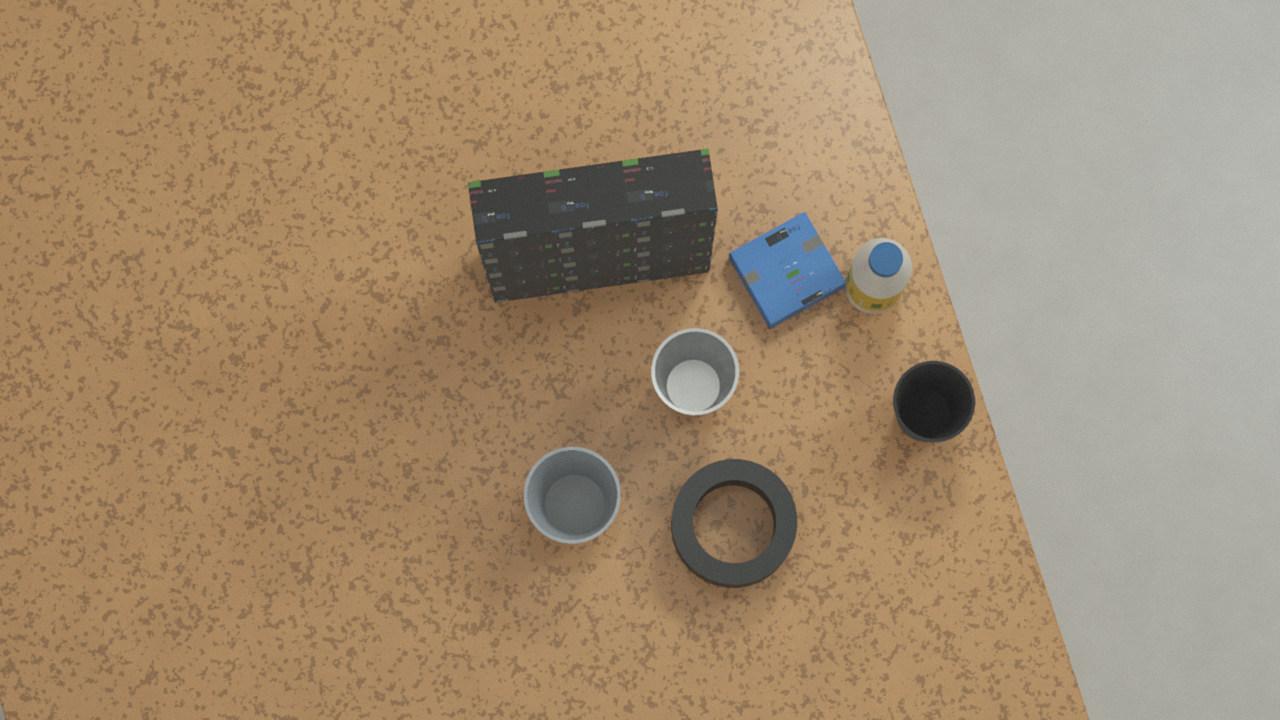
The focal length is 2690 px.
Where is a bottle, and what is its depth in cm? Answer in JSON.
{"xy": [878, 275], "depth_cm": 240.2}
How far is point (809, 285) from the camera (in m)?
2.499
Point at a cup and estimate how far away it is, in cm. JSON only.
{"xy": [933, 401], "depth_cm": 250.7}
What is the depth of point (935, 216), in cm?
326.2
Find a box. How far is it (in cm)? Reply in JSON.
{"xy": [595, 225], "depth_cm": 224.5}
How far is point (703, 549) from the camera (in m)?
2.442
